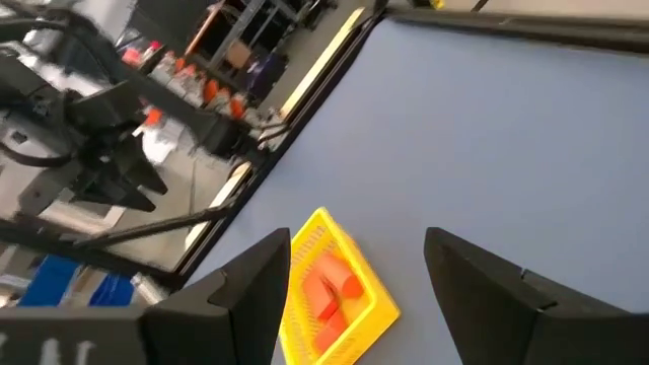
[INFO] the red block at (x=320, y=298) offset from the jaw tips along pointing direction: 20.2 cm.
[INFO] lateral gap from the jaws to the red block at (x=320, y=298): 1.6 cm left.
